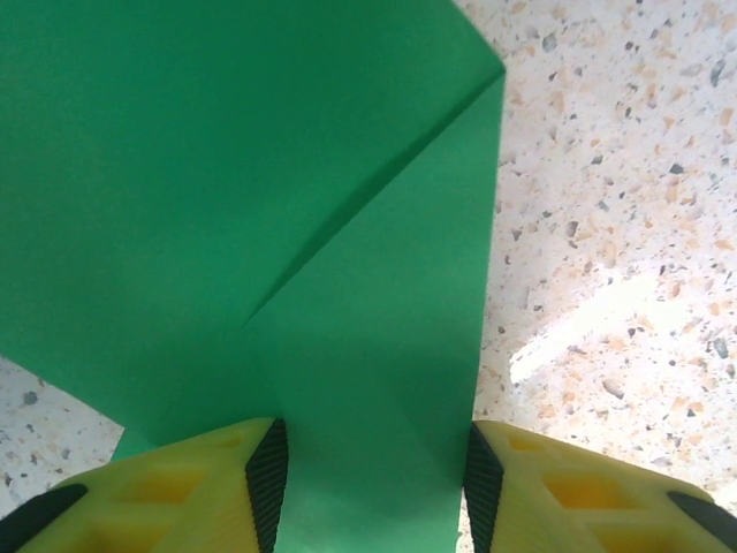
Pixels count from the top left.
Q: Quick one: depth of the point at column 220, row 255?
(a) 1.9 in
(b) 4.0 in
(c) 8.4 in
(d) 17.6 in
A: (b)
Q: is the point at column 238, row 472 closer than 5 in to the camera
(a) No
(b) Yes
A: (b)
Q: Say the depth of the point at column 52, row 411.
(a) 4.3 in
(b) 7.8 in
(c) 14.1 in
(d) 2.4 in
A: (a)
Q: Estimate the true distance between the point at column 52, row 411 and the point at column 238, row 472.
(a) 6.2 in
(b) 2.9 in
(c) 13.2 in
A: (b)
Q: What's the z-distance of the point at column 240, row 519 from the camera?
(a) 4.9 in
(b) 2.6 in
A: (b)
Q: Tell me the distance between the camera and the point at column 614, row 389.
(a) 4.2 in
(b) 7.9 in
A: (a)
